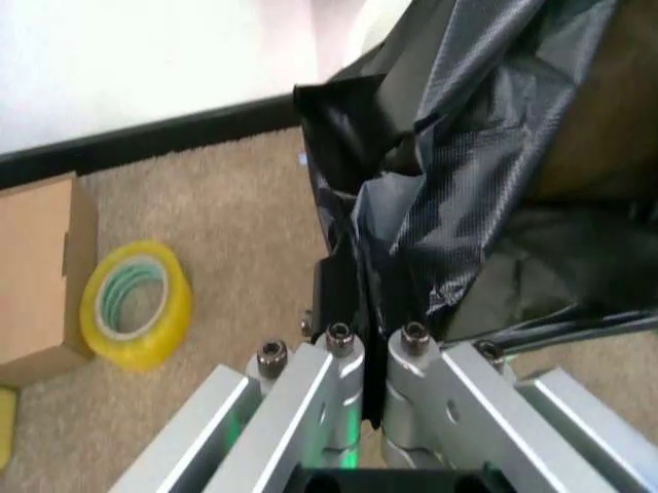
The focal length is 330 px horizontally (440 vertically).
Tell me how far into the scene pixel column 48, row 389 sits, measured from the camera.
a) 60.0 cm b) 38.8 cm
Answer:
b) 38.8 cm
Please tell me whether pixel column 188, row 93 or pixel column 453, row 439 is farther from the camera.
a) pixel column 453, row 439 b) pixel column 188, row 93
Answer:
b) pixel column 188, row 93
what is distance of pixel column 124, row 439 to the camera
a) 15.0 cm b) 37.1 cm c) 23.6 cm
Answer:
b) 37.1 cm
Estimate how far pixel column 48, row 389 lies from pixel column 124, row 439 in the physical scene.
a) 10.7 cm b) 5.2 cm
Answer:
a) 10.7 cm
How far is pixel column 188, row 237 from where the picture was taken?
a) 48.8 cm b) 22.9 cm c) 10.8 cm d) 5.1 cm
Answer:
a) 48.8 cm
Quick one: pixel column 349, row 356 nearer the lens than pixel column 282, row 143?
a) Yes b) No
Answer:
a) Yes
